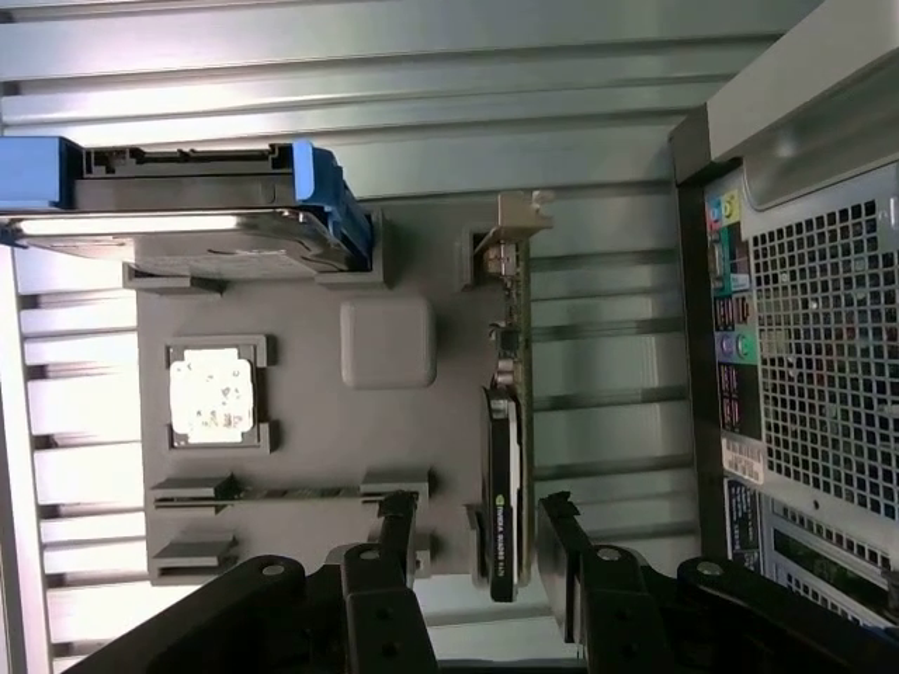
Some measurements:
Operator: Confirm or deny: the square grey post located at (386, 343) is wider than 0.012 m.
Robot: yes
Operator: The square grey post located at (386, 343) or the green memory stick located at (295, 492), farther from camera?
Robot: green memory stick
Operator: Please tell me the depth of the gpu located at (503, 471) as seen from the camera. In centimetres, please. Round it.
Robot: 23
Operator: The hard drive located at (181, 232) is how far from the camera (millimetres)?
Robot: 165
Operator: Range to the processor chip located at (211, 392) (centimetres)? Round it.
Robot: 29
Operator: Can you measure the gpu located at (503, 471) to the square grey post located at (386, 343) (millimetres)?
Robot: 95
